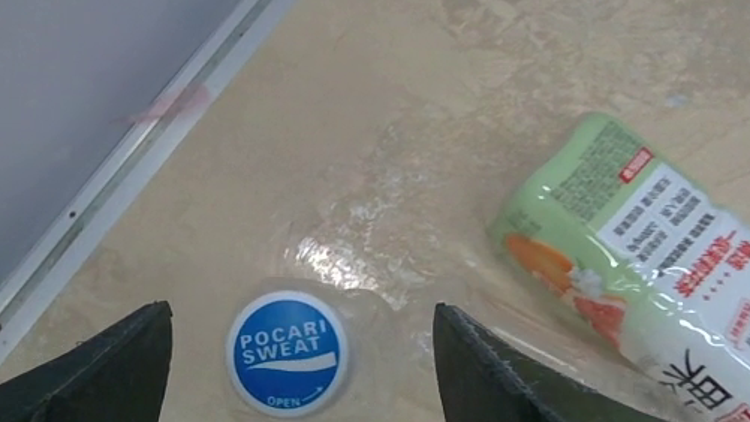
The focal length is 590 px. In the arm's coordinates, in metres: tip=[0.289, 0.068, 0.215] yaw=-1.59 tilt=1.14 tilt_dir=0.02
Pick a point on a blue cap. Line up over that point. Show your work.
Blue cap: at (288, 352)
Going straight down, the gripper lands at: (300, 316)
Offset right in the image ≈ -0.001 m
Offset up in the image ≈ -0.010 m
Image right, in the arm's axes = (cos(yaw), sin(yaw)) = (cos(-1.59), sin(-1.59)) = (-0.019, -1.000)
Image up, in the arm's axes = (-sin(yaw), cos(yaw)) = (1.000, -0.019)
Move = offset right * image right + offset up * image up = -0.001 * (-0.019, -1.000) + (-0.010) * (1.000, -0.019) = (-0.010, 0.001) m
Goal = tip + move = (0.289, 0.068) + (-0.010, 0.001) = (0.279, 0.069) m
Length of the move = sqrt((-0.010)^2 + 0.001^2) = 0.010 m
Lined up before the move (within 0.02 m)? 0.010 < 0.02, so yes
